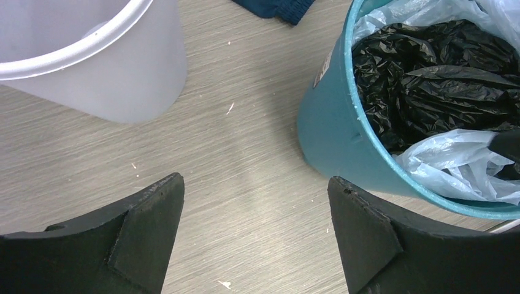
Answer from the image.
- Assuming x increases rightward, does the trash bag located at x=438, y=70 have a smaller x-coordinate than the image's centre pixel?
= no
- If you read the photo like a line of Hebrew text, does the trash bag located at x=438, y=70 come after or before the middle?
= before
